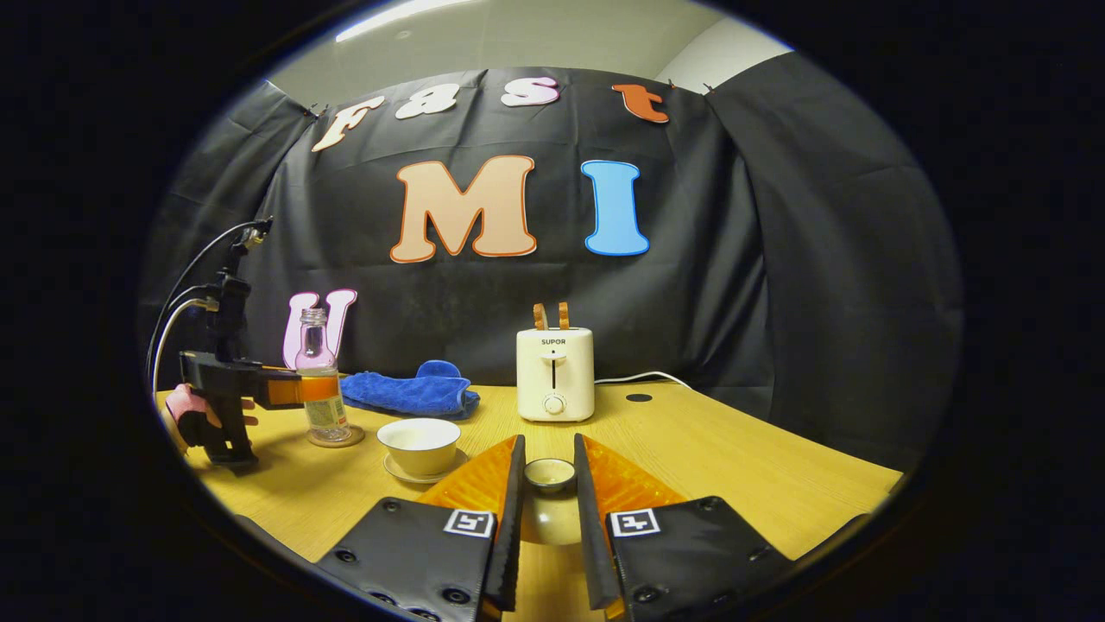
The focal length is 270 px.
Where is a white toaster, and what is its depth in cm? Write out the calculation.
Pixel: (554, 352)
Endpoints: (517, 374), (593, 374)
Size in the image = 593 - 517 = 76 px
Physical size ≈ 12.3 cm
Depth = focal length × physical size / size in the image = 270 × 12.3 / 76 = 43.7 cm
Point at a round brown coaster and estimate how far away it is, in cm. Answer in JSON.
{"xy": [355, 439], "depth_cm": 28.2}
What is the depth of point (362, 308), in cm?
65.5
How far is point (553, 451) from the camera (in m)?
0.324
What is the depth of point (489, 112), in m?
0.609
